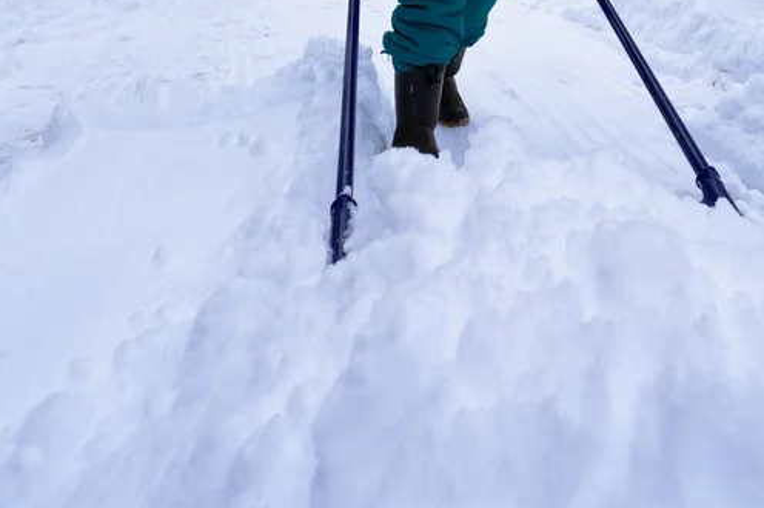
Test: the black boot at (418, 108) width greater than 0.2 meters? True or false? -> false
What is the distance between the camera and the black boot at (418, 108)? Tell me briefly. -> The range from the camera to the black boot at (418, 108) is 2.13 meters.
